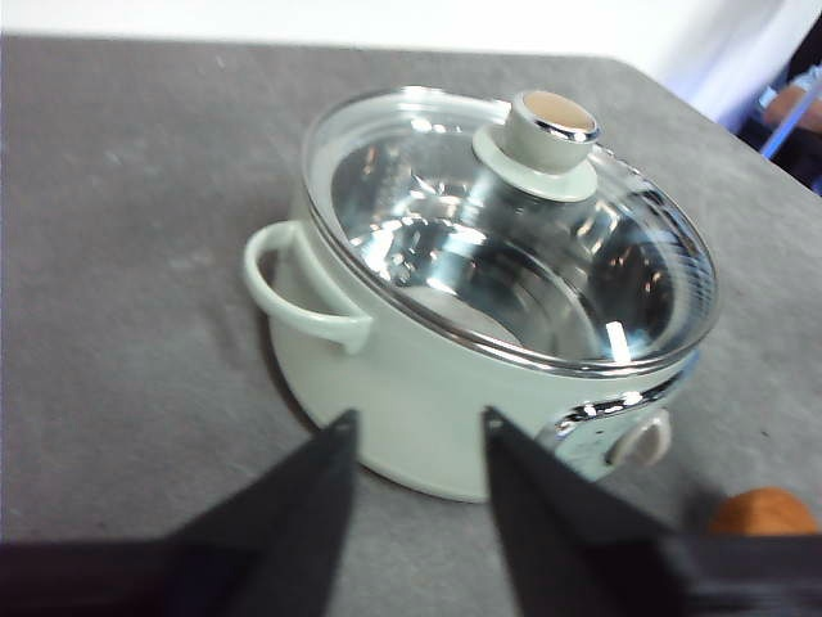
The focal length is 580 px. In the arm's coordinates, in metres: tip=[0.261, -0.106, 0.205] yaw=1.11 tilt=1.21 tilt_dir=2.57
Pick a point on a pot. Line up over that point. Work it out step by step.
Pot: at (475, 260)
Spot straight below the gripper: below the picture
Error right in the picture ~ 0.087 m
Error up in the picture ~ 0.282 m
Picture right, in the arm's axes = (cos(yaw), sin(yaw)) = (cos(1.11), sin(1.11)) = (0.445, 0.896)
Picture up, in the arm's axes = (-sin(yaw), cos(yaw)) = (-0.896, 0.445)
Move = error right * picture right + error up * picture up = 0.087 * (0.445, 0.896) + 0.282 * (-0.896, 0.445) = (-0.214, 0.203) m
Target = tip + move = (0.261, -0.106) + (-0.214, 0.203) = (0.047, 0.097) m
Distance to move = sqrt((-0.214)**2 + 0.203**2) = 0.295 m
Lined up before moving (within 0.02 m)? 0.295 >= 0.02, so no
